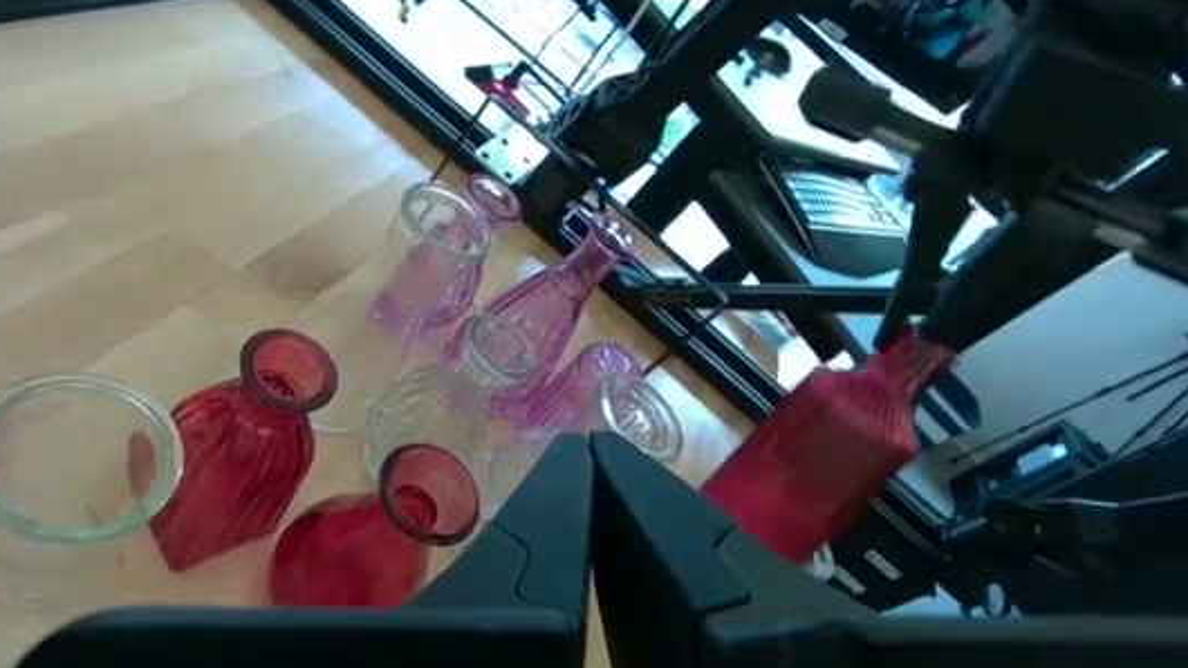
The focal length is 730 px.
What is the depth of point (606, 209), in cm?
79.5
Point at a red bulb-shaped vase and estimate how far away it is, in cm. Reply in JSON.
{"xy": [243, 420], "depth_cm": 27.8}
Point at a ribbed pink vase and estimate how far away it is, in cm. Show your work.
Location: (541, 303)
Endpoints: (511, 287), (572, 329)
Size in pixels = √((572 − 511)² + (329 − 287)²) = 74 px
Real size ≈ 4.6 cm
Depth = focal length × real size ÷ size in pixels = 730 × 4.6 ÷ 74 = 45.4 cm
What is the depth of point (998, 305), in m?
0.307
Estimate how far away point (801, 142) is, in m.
1.074
